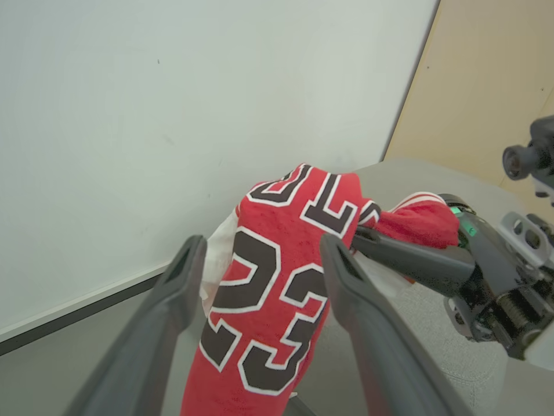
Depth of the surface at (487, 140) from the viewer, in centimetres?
132.0 centimetres.
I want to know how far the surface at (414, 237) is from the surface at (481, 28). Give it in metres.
1.517 metres.
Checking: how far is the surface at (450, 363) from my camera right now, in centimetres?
39.1 centimetres.
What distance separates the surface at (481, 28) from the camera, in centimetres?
123.2 centimetres.
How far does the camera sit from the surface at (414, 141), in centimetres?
150.2 centimetres.
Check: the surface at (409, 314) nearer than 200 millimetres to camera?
No.
